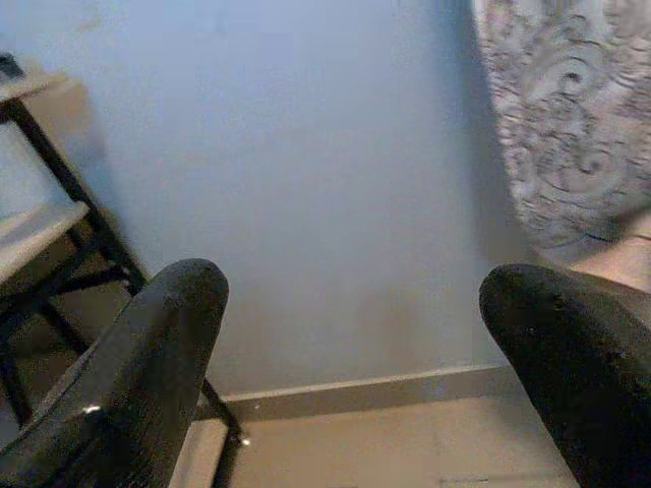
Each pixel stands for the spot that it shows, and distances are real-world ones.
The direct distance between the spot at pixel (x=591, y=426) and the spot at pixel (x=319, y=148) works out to 0.595 meters.
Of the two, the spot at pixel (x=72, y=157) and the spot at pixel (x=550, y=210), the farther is the spot at pixel (x=72, y=157).
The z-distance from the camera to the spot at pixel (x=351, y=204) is 0.680 meters.
